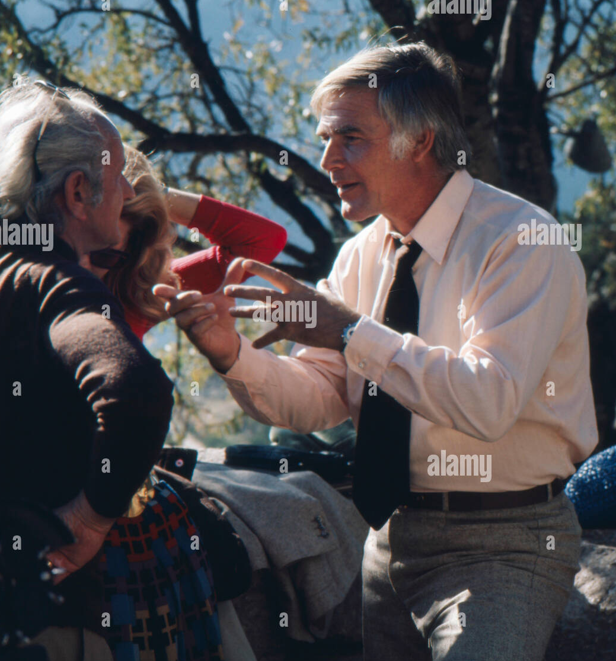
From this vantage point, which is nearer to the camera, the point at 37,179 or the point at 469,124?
the point at 37,179

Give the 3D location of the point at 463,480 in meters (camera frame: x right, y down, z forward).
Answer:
(0.40, 0.38, 2.42)

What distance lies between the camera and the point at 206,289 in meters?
3.13

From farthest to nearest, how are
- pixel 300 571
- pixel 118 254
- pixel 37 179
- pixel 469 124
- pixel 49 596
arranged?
pixel 469 124 > pixel 300 571 > pixel 118 254 > pixel 37 179 > pixel 49 596

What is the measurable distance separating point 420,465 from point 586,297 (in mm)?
615

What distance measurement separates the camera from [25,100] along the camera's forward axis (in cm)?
223

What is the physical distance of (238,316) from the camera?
2.44 m

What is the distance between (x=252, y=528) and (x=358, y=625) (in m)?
0.70

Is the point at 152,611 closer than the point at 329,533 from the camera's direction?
Yes

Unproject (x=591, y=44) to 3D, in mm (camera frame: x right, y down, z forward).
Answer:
(2787, -2820, 9398)

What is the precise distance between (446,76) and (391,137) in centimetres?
29

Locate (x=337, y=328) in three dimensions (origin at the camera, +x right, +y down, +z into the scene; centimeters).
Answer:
(7, 0, 229)

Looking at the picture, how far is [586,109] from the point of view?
34.4ft

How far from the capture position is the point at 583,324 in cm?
248

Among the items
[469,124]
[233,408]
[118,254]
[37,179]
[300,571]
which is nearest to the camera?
[37,179]

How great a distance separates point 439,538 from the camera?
2.45 meters

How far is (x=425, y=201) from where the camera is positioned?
2.66 metres

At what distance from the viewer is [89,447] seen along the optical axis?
192 centimetres

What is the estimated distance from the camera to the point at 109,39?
29.8 feet

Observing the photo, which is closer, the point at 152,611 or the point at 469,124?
the point at 152,611

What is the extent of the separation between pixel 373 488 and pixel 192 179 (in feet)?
23.8

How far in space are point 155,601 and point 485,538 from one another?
2.75 ft

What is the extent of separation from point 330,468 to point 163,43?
6667mm
